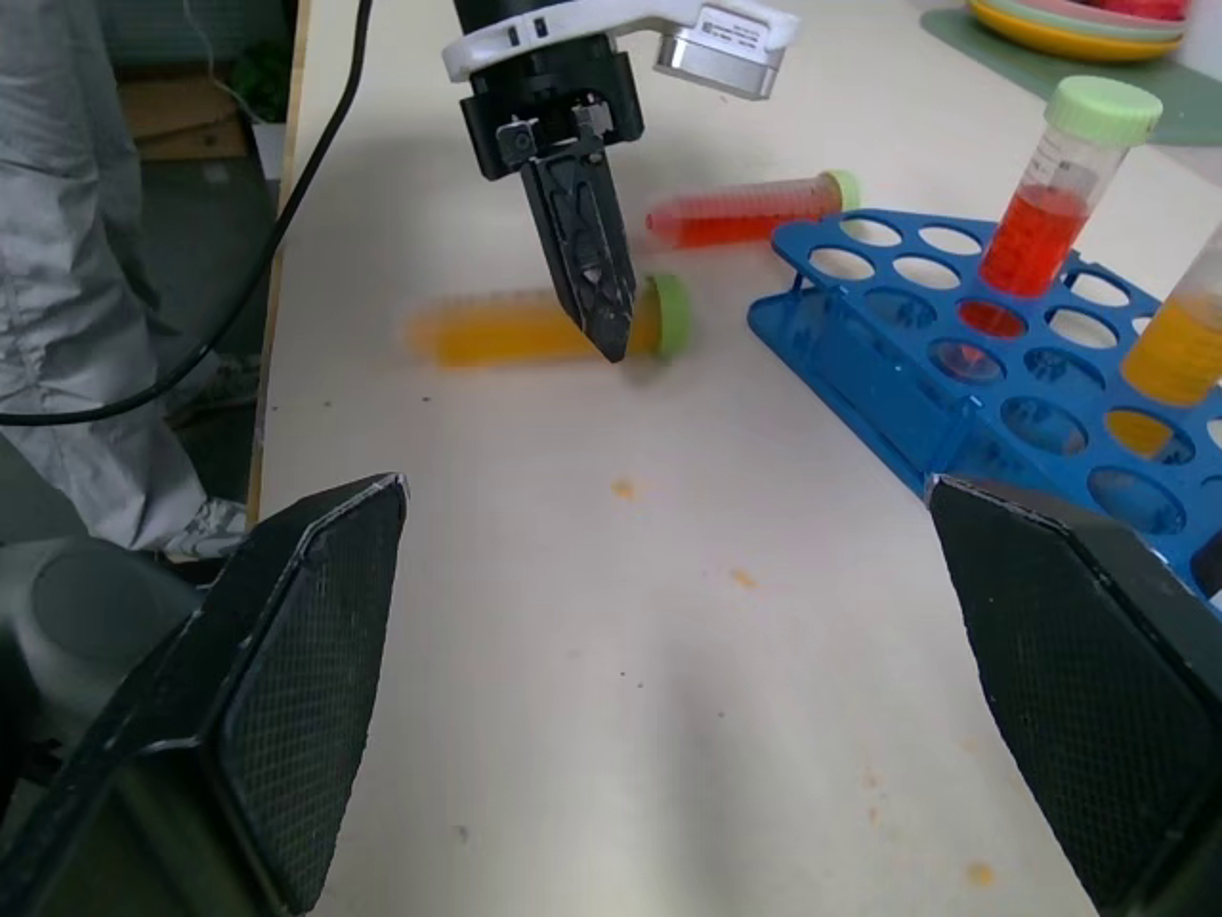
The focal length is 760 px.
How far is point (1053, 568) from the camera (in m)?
0.074
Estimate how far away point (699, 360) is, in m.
0.318
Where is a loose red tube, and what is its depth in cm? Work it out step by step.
Location: (743, 209)
Opposite edges: (648, 232), (857, 196)
Span in the image = √((857 - 648)² + (232 - 196)²) = 212 px
True span ≈ 11.1 cm
Distance = focal length · true span / span in the image = 760 · 11.1 / 212 = 39.8 cm
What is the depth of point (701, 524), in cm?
25.6
